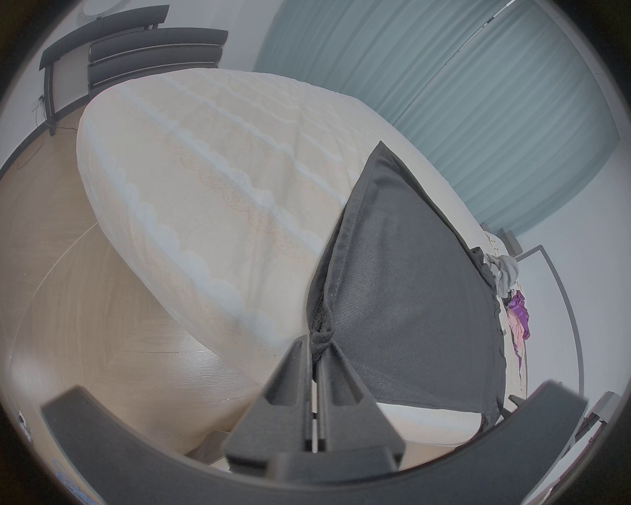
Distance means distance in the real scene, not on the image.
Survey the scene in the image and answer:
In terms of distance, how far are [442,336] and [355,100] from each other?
4.060 feet

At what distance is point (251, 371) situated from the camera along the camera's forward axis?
10.5 centimetres

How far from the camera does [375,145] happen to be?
0.383 m

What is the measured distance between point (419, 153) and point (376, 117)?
1.170 ft

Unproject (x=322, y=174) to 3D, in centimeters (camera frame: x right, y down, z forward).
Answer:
(0.8, -9.5, 19.4)

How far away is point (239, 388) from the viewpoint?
0.375m

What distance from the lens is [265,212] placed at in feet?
0.432

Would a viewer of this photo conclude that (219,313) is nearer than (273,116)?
Yes

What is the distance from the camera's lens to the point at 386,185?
263 mm

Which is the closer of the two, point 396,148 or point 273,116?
point 273,116

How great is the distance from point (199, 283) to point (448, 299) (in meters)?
0.298

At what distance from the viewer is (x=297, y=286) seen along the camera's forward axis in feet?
0.390

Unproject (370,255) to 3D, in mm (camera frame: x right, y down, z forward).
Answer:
(54, 2, 163)

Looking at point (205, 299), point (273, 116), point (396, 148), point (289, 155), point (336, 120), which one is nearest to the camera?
point (205, 299)

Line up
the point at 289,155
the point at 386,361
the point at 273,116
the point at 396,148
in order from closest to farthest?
the point at 386,361, the point at 289,155, the point at 273,116, the point at 396,148

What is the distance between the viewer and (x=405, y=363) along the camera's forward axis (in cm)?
12.5

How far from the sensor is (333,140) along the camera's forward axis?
260mm

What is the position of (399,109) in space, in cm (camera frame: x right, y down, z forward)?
(70.0, -119.4, 107.4)

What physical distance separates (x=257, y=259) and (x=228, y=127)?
0.547 feet

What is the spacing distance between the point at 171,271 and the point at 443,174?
1.852 metres

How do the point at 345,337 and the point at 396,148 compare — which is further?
the point at 396,148

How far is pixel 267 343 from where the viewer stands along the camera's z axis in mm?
99
